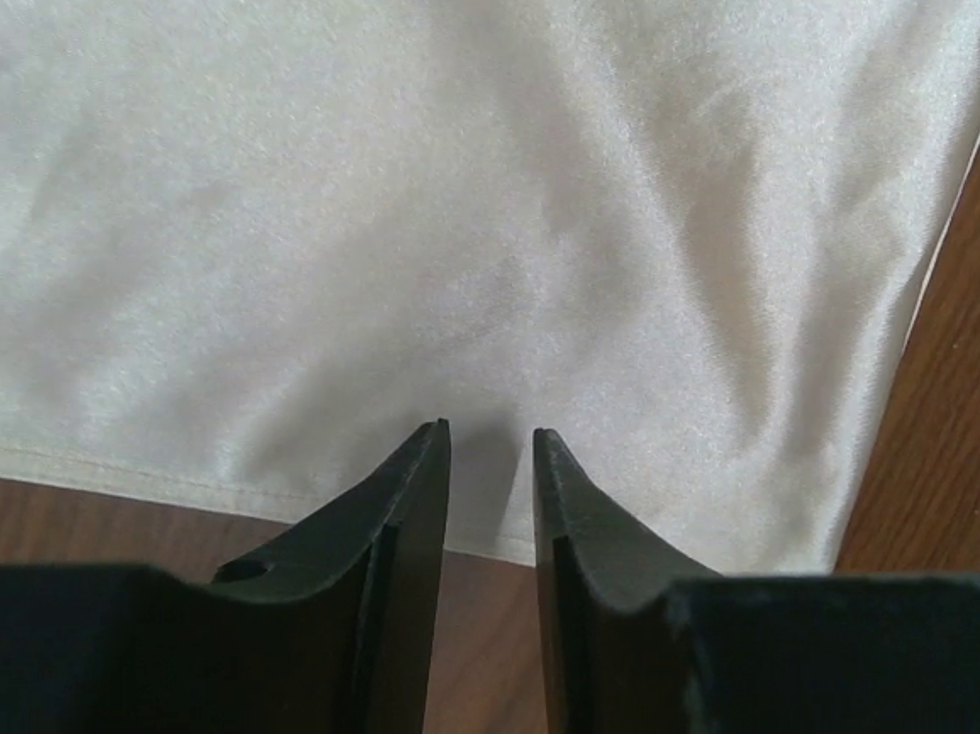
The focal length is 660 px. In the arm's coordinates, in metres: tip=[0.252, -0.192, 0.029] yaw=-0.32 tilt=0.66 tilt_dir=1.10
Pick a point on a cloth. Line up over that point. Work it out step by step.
Cloth: pixel (324, 187)
Going straight down, the gripper lands at: (484, 417)
Offset right in the picture ≈ -0.036 m
Offset up in the picture ≈ 0.055 m
Picture right, in the arm's axes = (cos(yaw), sin(yaw)) = (cos(-0.32), sin(-0.32)) = (0.949, -0.315)
Picture up, in the arm's axes = (-sin(yaw), cos(yaw)) = (0.315, 0.949)
Move = offset right · picture right + offset up · picture up = -0.036 · (0.949, -0.315) + 0.055 · (0.315, 0.949) = (-0.017, 0.064) m
New position = tip + move = (0.252, -0.192) + (-0.017, 0.064) = (0.235, -0.128) m
Length of the move = √((-0.017)² + 0.064²) = 0.066 m
Lined up before the move (within 0.02 m)? 0.066 ≥ 0.02, so no
